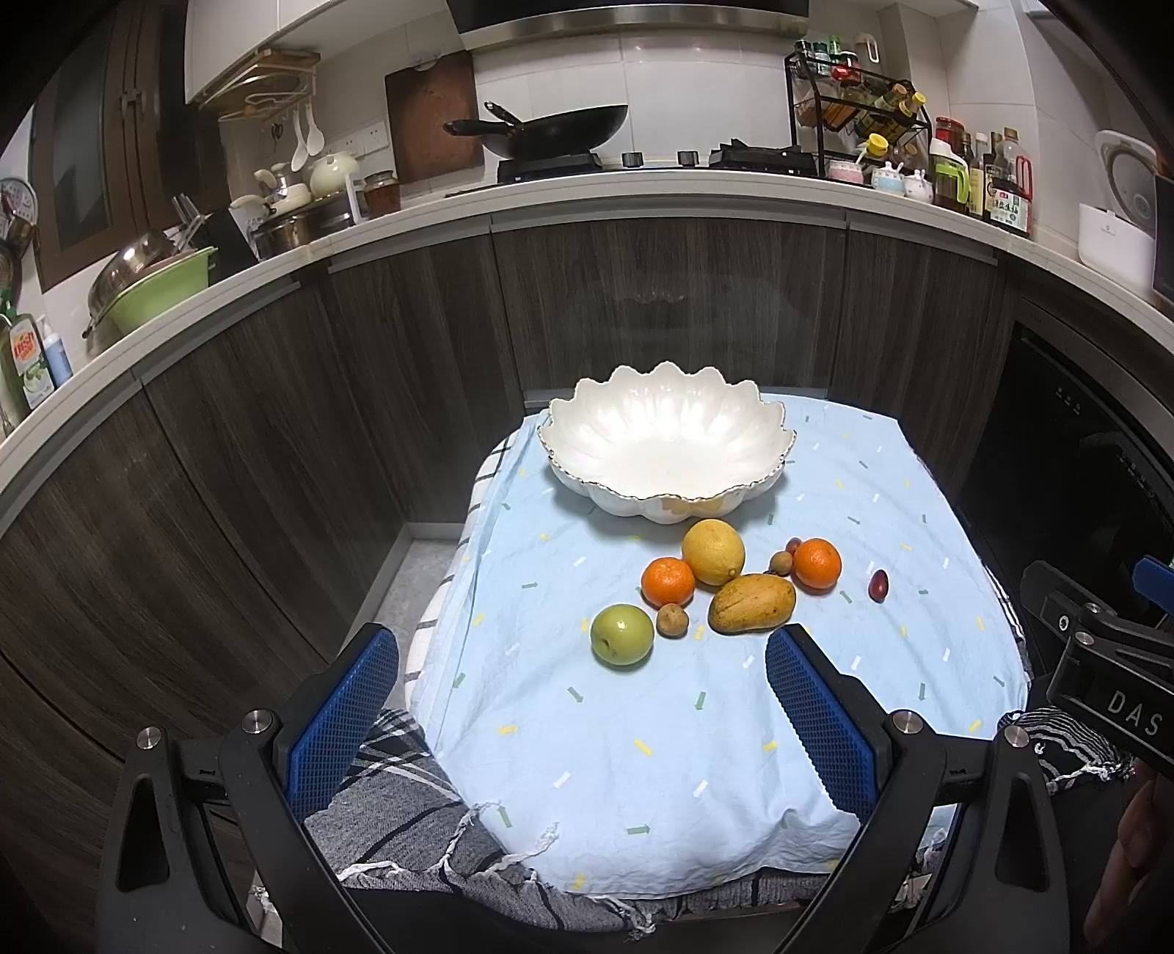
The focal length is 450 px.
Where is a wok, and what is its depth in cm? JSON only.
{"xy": [564, 133], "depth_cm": 66.8}
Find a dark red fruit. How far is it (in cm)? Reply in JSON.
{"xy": [878, 588], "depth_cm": 34.1}
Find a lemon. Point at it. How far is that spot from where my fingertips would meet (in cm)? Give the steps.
Where the fingertips would meet: pixel (580, 617), depth ≈ 13.1 cm
Lemon: pixel (711, 548), depth ≈ 36.7 cm
Ahead = object depth - fingertip depth = 36.7 - 13.1 = 23.6 cm
Right of the fingertips ≈ 10.9 cm
Down from the fingertips ≈ 0.6 cm
Total distance = sqrt(ahead^2 + right^2 + down^2) = sqrt(23.6^2 + 10.9^2 + 0.6^2) = 26.0 cm
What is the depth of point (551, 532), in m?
0.46
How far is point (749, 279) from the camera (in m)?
0.64
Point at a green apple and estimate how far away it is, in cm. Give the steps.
Pixel: (621, 630)
Opposite edges: (591, 634), (653, 634)
Size in the image = 653 - 591 = 62 px
Actual size ≈ 4.7 cm
Depth = focal length * actual size / size in the image = 450 * 4.7 / 62 = 34.1 cm
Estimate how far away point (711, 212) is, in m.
0.57
